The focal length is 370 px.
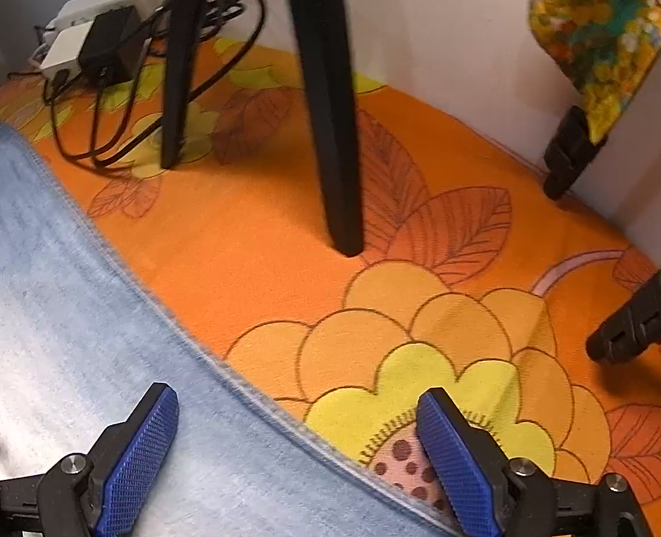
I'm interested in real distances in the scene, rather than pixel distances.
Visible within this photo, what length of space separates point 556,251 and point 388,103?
0.400ft

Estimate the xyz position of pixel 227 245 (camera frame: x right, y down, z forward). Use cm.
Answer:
(-4.2, -1.0, 14.6)

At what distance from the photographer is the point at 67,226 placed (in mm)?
146

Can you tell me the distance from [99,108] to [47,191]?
0.275 feet

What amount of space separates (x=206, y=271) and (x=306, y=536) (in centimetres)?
10.5

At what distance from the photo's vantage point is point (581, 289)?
142 mm

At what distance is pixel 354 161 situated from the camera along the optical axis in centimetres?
11.9

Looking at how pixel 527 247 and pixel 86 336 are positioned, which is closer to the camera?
pixel 86 336

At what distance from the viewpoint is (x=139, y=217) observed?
0.503ft

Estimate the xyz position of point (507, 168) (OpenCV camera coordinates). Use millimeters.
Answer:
(95, -54, 176)

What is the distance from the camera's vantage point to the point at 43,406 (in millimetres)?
107

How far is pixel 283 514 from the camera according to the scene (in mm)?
97

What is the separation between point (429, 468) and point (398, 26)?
8.74 inches

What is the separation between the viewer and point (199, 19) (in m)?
0.11

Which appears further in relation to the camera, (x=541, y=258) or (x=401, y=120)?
(x=401, y=120)

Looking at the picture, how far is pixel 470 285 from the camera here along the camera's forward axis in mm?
140

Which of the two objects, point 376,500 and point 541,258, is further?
point 541,258

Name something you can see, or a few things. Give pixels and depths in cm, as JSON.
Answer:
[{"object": "orange flowered cloth", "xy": [441, 252], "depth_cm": 14.7}]
